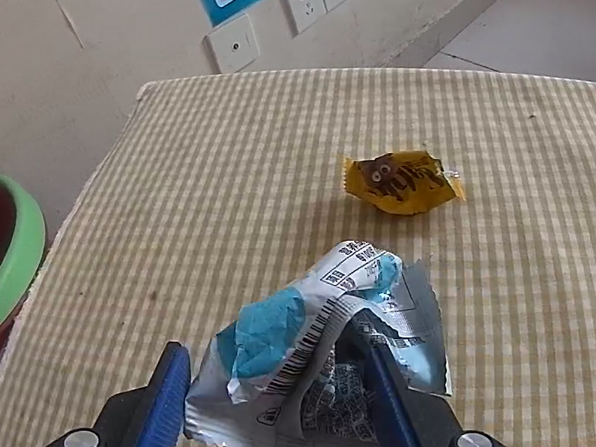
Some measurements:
### For a 60 millimeters opening, is the small yellow wrapper near (399,186) narrow enough?
A: No
B: Yes
B: Yes

### Okay, the small yellow wrapper near (399,186) versus the creased silver-blue wrapper near (320,338): which one's closer to the camera?
A: the small yellow wrapper
B: the creased silver-blue wrapper
B: the creased silver-blue wrapper

